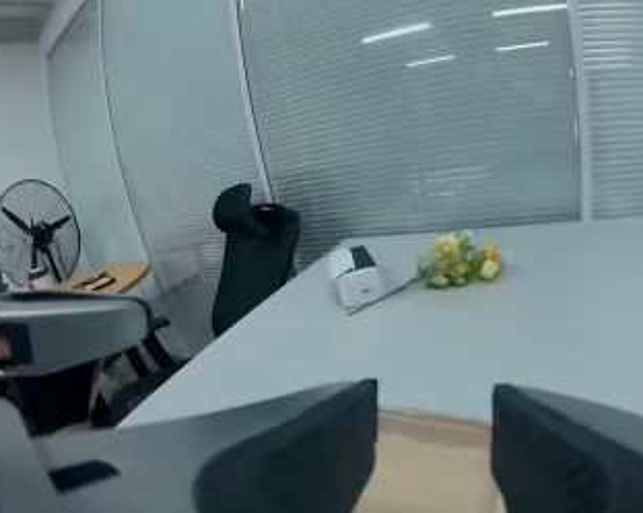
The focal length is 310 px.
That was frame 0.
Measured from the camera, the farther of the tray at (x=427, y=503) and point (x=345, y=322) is point (x=345, y=322).
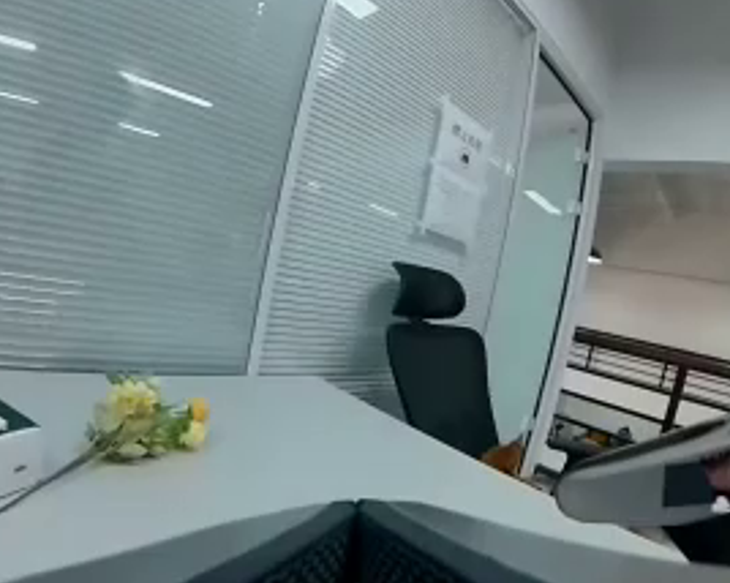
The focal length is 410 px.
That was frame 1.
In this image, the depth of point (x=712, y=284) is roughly 432.2 cm.
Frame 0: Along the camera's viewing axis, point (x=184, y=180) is 148.4 cm out.
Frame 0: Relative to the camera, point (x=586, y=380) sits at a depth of 26.7 cm.
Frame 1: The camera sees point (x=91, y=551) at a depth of 30.8 cm.
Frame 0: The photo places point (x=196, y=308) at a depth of 186.9 cm.
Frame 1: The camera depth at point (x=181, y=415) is 55.2 cm.
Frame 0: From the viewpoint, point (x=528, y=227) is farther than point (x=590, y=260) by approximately 26.2 cm.
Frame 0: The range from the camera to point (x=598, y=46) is 48.0 cm.
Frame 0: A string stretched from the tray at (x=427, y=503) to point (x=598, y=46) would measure 102.4 cm.
